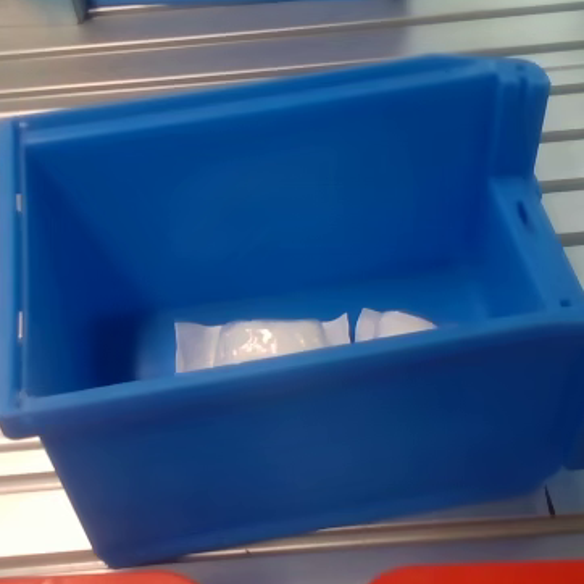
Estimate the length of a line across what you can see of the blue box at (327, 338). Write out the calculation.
Actual span ≈ 18.8 cm
Endpoints: (289, 79), (355, 521)
Span in pixels = √((355 - 289)² + (521 - 79)²) = 447 px
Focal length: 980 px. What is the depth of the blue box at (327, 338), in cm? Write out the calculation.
Depth = focal length × actual span / span in pixels = 980 × 18.8 / 447 = 41.2 cm
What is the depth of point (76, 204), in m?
0.435
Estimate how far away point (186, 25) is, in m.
0.652
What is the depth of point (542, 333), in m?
0.326
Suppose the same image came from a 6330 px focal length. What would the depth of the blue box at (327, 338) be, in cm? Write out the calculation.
Depth = focal length × actual span / span in pixels = 6330 × 18.8 / 447 = 266.2 cm
